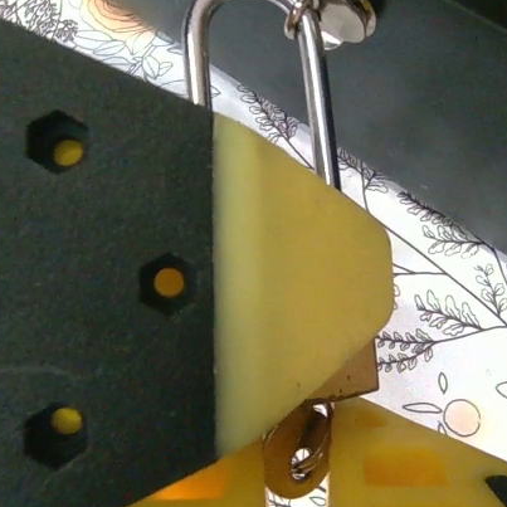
Question: Give the distance from the end effector fingertips to the key near [295, 449].
Answer: 1.2 cm.

Question: Along the line the hand is pointing, how far ahead of the fingertips does the padlock near [316, 100] lie?
Answer: 1.9 cm.

Question: Tool frame: the padlock near [316, 100]'s up/down offset from the tool axis?
(A) 5.7 cm down
(B) 5.7 cm up
Answer: (B)

Question: left/right distance from the fingertips to the padlock near [316, 100]
Answer: 0.4 cm right.

